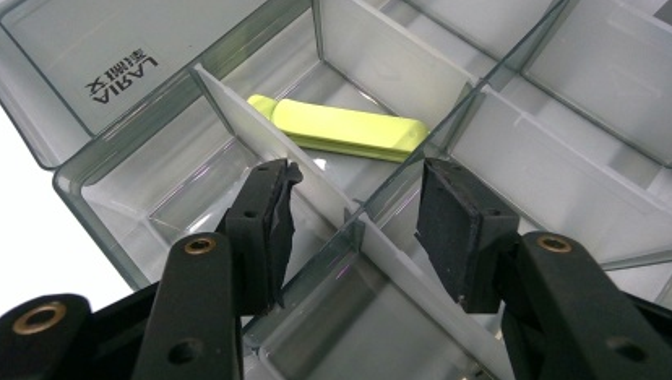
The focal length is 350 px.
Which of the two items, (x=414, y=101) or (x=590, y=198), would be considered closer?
(x=590, y=198)

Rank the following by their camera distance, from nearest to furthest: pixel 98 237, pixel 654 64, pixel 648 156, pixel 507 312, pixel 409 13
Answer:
pixel 507 312 < pixel 98 237 < pixel 654 64 < pixel 648 156 < pixel 409 13

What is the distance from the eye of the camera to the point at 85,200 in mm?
94

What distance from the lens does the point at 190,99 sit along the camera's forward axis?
0.11 m

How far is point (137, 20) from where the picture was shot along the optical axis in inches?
6.42

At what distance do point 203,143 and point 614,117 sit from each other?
154 mm

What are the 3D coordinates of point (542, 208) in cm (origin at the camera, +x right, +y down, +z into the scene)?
(6.7, 0.6, 11.4)

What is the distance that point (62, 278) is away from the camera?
12.4 centimetres

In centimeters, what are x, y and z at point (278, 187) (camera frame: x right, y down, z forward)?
(-1.3, -0.1, 7.9)

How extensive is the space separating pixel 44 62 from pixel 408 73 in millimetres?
163

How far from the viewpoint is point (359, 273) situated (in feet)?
0.40

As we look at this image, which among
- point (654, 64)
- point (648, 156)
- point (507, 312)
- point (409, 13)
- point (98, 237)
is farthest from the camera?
point (409, 13)

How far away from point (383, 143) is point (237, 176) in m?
0.06

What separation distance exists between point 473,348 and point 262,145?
0.09m

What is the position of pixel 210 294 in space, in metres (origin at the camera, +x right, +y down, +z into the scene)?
(-0.018, 0.015, 0.051)

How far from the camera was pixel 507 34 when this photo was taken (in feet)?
0.45

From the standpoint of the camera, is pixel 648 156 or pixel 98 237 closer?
pixel 98 237

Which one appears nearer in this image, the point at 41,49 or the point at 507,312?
the point at 507,312

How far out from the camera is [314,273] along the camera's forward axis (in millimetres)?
84

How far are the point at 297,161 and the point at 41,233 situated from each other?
4.37 inches

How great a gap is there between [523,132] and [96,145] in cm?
11.4

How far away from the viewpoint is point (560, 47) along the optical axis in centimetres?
12.3

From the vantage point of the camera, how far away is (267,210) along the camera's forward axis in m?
0.07
